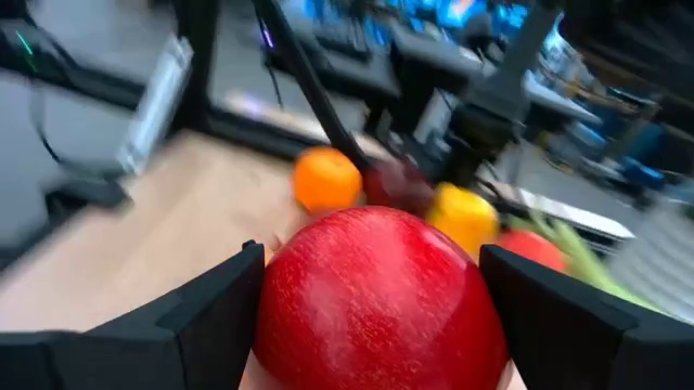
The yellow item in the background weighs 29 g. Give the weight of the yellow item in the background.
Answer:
29 g
Which direction and how far sideways to align the fingertips with the red apple at (375,286)? Use m. Leave out the unit. Count right as positive.
Answer:
-0.003
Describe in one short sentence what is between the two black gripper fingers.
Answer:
A large, rounded red object is between the gripper fingers.
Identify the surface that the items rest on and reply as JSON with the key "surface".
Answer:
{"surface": "light wooden table"}
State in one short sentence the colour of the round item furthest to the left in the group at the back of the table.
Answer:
The round item is orange.
